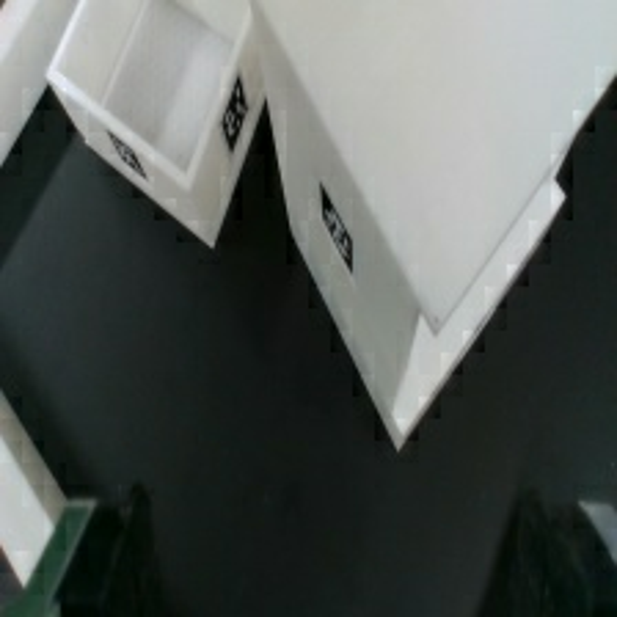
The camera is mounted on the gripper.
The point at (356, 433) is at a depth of 24.3cm.
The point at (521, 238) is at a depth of 24.0cm.
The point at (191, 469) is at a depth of 24.7cm.
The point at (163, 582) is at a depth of 23.7cm.
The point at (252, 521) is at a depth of 23.9cm.
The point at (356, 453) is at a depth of 24.1cm.
